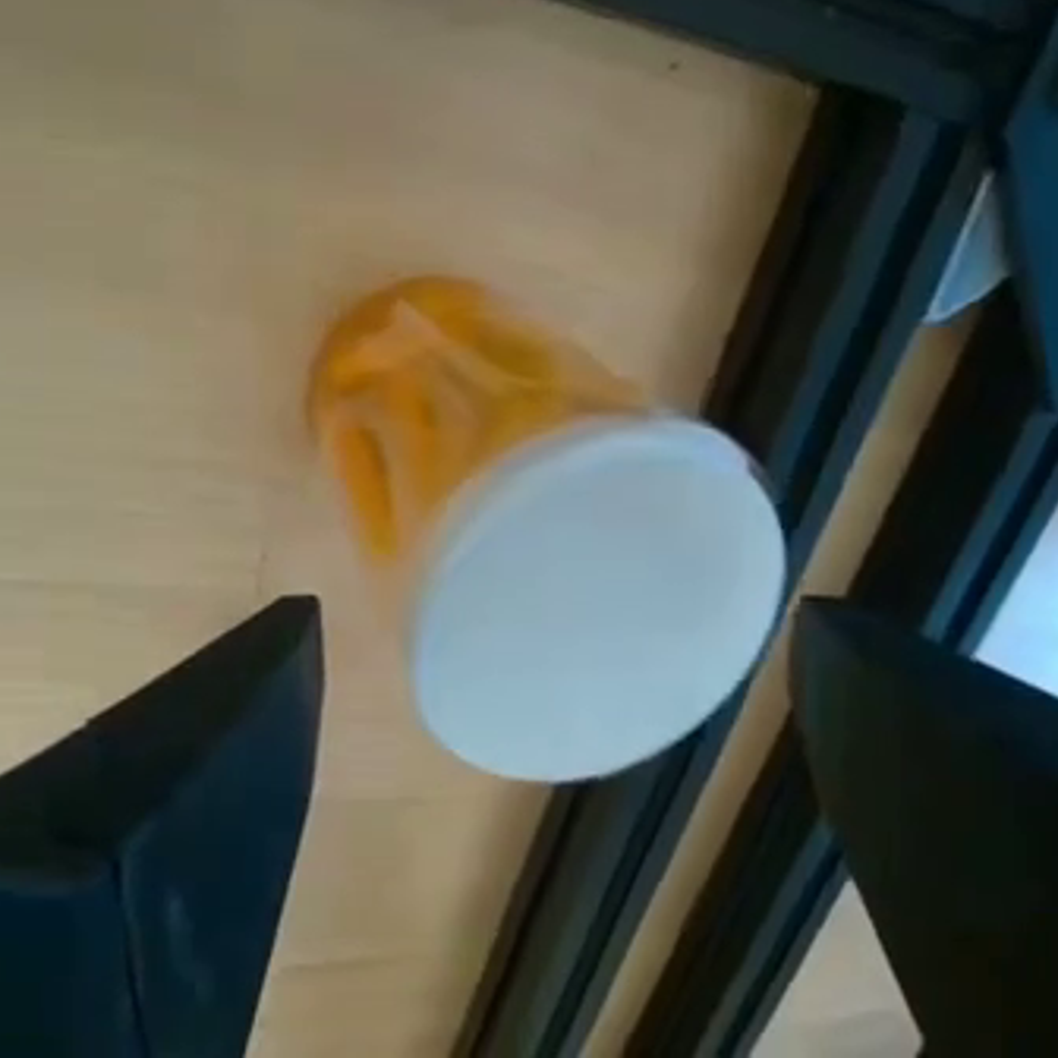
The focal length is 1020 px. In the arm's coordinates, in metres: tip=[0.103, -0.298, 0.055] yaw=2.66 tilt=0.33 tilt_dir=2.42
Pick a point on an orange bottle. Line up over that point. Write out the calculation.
Orange bottle: at (524, 571)
Going straight down, the gripper lands at: (546, 657)
Gap right in the picture: about -0.003 m
Gap up in the picture: about 0.012 m
Picture right, in the arm's axes = (cos(yaw), sin(yaw)) = (cos(2.66), sin(2.66)) = (-0.886, 0.463)
Picture up, in the arm's axes = (-sin(yaw), cos(yaw)) = (-0.463, -0.886)
Move = gap right * picture right + gap up * picture up = -0.003 * (-0.886, 0.463) + 0.012 * (-0.463, -0.886) = (-0.003, -0.012) m
Target = tip + move = (0.103, -0.298) + (-0.003, -0.012) = (0.100, -0.310) m
Distance to move = sqrt((-0.003)^2 + (-0.012)^2) = 0.012 m
Lined up before the move (within 0.02 m)? 0.012 < 0.02, so yes
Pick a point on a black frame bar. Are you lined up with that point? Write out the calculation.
Black frame bar: at (870, 332)
Going straight down, the gripper lands at: (546, 657)
Gap right in the picture: about 0.078 m
Gap up in the picture: about 0.016 m
Picture right, in the arm's axes = (cos(yaw), sin(yaw)) = (cos(2.66), sin(2.66)) = (-0.886, 0.463)
Picture up, in the arm's axes = (-sin(yaw), cos(yaw)) = (-0.463, -0.886)
Move = gap right * picture right + gap up * picture up = 0.078 * (-0.886, 0.463) + 0.016 * (-0.463, -0.886) = (-0.077, 0.022) m
Target = tip + move = (0.103, -0.298) + (-0.077, 0.022) = (0.026, -0.276) m
Distance to move = sqrt((-0.077)^2 + 0.022^2) = 0.080 m
Lined up (within 0.02 m)? 0.080 >= 0.02, so no
